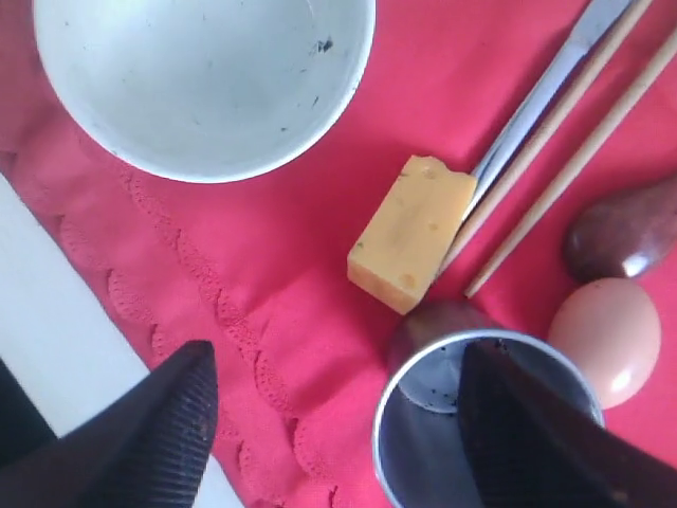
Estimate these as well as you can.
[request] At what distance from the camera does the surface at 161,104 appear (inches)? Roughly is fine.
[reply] Around 9 in.
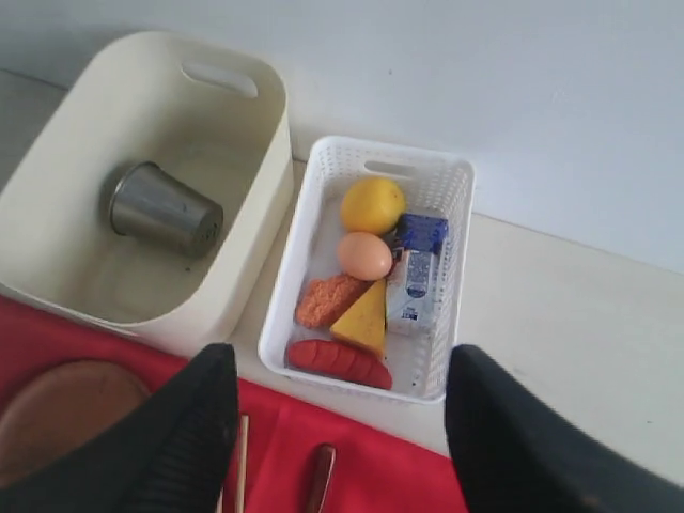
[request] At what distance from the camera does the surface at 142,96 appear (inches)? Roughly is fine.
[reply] Around 20 in.
